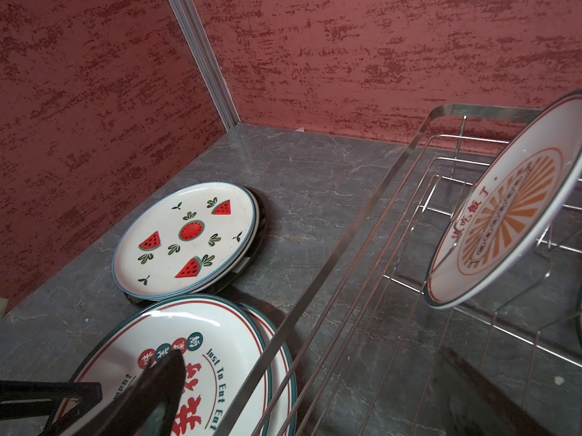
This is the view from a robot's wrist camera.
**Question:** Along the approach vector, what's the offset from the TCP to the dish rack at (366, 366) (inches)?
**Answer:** roughly 3.8 in

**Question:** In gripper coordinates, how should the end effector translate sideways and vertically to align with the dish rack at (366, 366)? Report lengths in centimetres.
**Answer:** right: 6.1 cm and down: 14.1 cm

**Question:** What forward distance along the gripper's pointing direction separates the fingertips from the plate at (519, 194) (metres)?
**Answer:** roughly 0.104 m

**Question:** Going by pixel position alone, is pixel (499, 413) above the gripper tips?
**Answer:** no

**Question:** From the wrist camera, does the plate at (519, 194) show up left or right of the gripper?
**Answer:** right

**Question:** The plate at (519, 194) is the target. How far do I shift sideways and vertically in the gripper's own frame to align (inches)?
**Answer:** right: 6.0 in and up: 0.9 in

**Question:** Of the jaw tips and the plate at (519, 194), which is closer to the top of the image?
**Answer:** the plate at (519, 194)

